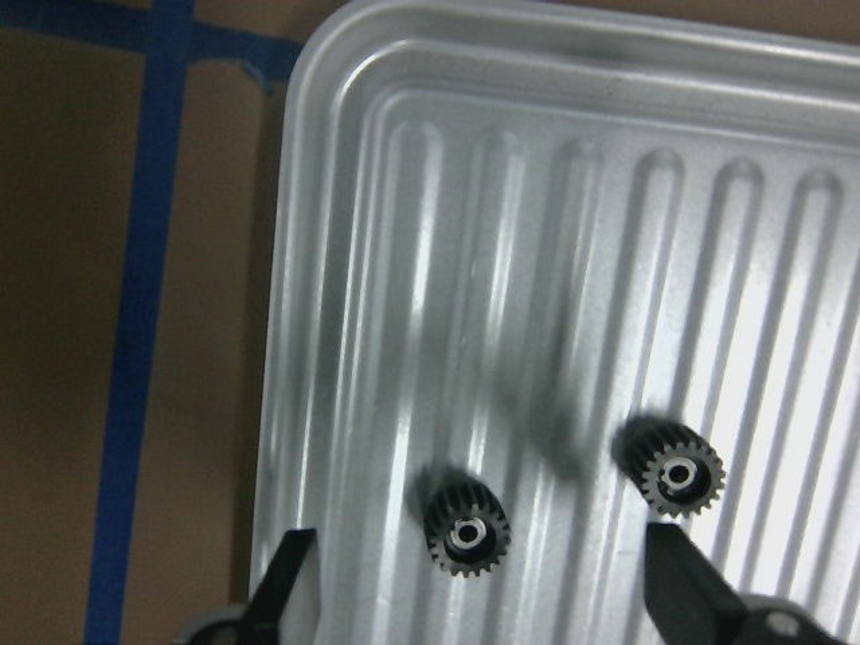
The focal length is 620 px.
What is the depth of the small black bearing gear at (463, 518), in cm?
15.3
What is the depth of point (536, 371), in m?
0.162
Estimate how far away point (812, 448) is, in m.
0.167
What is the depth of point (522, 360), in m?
0.161
